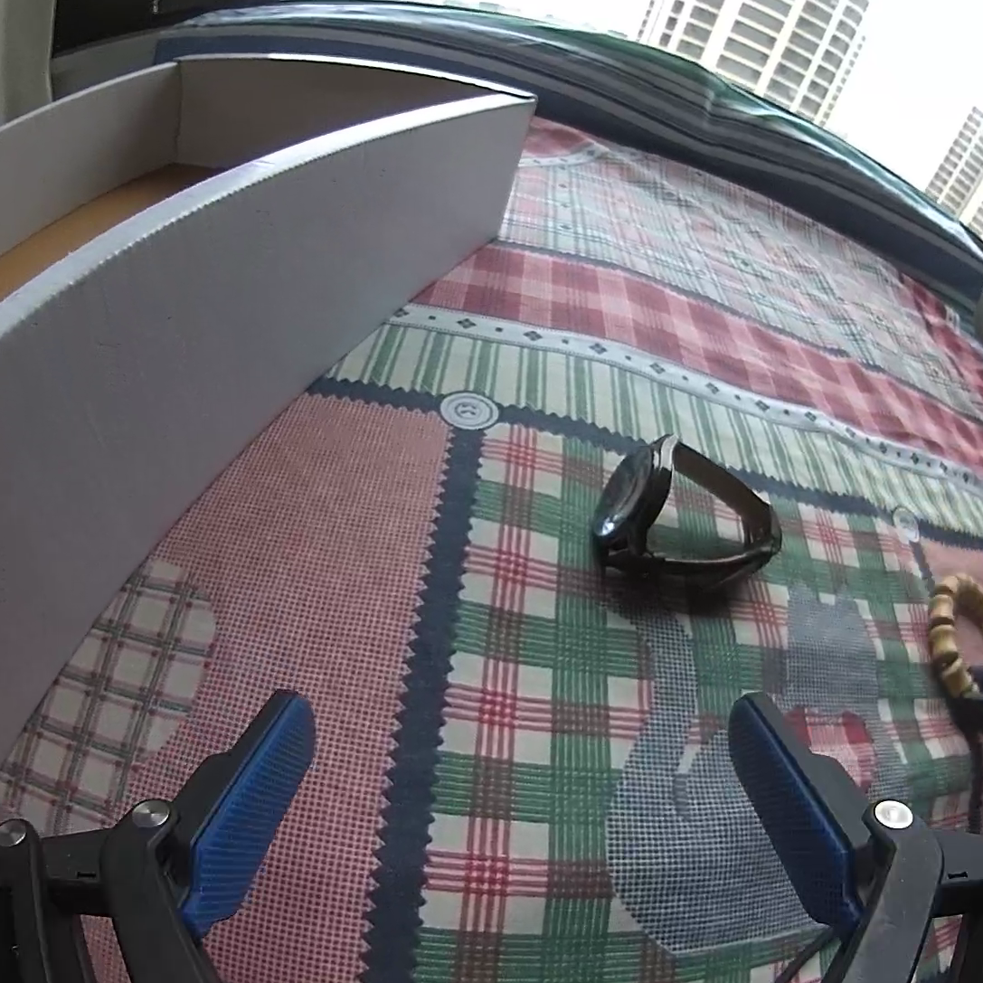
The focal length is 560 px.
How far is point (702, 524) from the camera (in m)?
0.220
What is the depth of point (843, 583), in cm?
22.3
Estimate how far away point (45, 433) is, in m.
0.092
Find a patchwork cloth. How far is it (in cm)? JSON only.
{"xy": [520, 894], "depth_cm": 12.4}
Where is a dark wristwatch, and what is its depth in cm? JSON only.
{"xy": [636, 495], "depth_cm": 17.8}
